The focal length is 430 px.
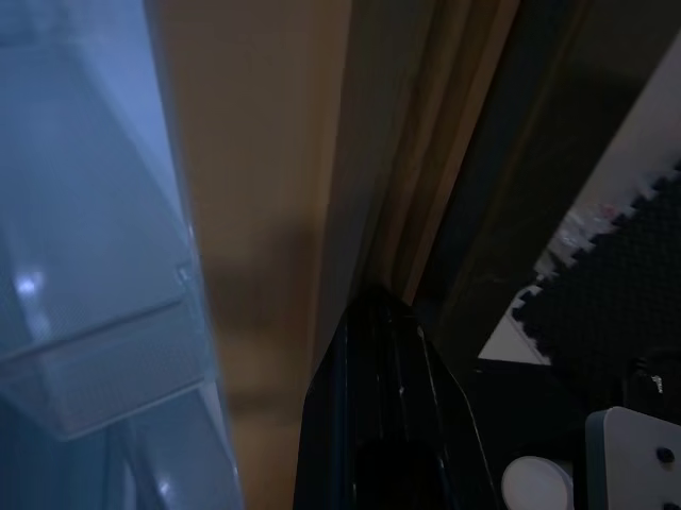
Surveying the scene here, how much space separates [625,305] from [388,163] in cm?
95.6

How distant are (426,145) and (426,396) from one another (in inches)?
1.82

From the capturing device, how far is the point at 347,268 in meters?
0.090

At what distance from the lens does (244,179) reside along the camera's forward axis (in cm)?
7.4

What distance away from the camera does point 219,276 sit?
88 millimetres

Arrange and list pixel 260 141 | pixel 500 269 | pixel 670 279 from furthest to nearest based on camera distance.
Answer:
pixel 670 279 > pixel 500 269 > pixel 260 141

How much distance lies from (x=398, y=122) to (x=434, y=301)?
4.7 centimetres

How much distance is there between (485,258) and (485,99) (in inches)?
1.33

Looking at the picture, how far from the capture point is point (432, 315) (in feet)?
0.349

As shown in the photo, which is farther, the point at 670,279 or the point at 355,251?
the point at 670,279

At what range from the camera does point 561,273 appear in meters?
0.961

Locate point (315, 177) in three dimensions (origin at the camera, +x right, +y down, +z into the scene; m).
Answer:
(-0.004, -0.014, 0.074)

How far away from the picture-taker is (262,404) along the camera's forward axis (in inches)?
4.90

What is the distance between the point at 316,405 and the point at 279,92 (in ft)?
0.172

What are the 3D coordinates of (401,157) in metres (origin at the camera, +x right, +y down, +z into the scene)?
(0.012, -0.019, 0.082)

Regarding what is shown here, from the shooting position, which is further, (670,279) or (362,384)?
(670,279)

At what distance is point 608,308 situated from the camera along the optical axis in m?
0.859

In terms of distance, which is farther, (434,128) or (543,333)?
(543,333)

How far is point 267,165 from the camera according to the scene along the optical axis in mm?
73

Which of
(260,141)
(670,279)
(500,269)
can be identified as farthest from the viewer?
(670,279)

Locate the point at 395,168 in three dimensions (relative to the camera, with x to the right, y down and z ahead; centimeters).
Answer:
(1.1, -1.7, 8.2)

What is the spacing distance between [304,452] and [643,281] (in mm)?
983

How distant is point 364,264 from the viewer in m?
0.092
